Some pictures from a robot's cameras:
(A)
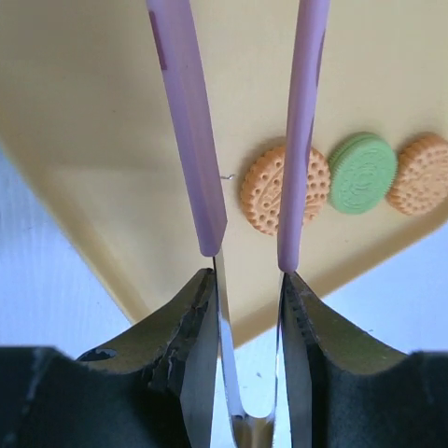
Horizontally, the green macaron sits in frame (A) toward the right.
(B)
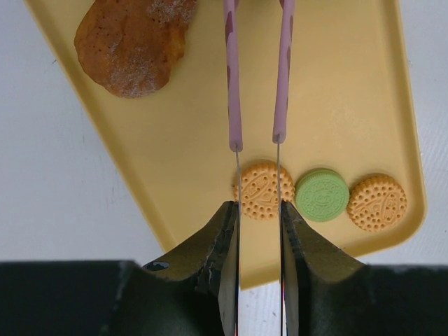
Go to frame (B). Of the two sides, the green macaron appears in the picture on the right.
